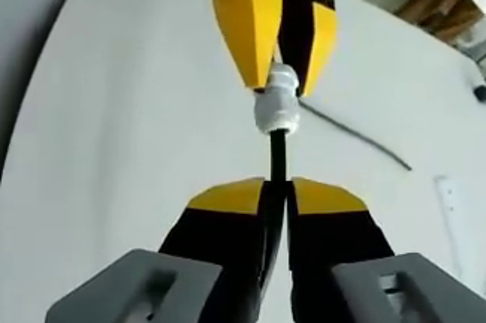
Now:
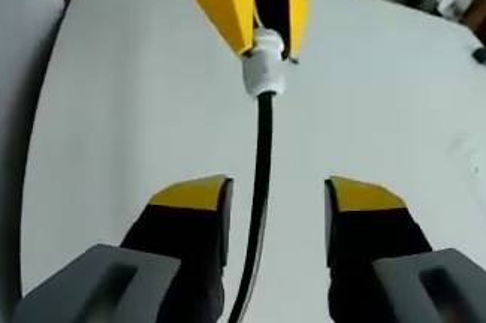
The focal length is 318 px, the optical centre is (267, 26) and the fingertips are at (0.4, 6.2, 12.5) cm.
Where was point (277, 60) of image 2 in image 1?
[291, 97]
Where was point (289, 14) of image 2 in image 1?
[310, 52]
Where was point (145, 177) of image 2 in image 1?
[132, 169]
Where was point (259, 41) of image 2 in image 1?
[275, 76]
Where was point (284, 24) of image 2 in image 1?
[303, 61]
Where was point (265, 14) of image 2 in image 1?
[285, 49]
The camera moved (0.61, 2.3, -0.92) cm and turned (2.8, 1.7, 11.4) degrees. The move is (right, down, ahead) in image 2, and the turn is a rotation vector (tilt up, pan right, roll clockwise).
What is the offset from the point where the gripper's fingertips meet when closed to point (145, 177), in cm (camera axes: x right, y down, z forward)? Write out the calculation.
Match in image 1: (132, 169)
Lens distortion: too large to triangulate
Depth ~ 23.2 cm
Right of the camera ~ -10.2 cm
Down from the camera ~ 12.7 cm
Offset = (right, down, depth) - fingertips = (-10.2, 12.7, 23.2) - (0.4, 6.2, 12.5) = (-10.6, 6.5, 10.7) cm
Would closing now pinch that exact spot? no
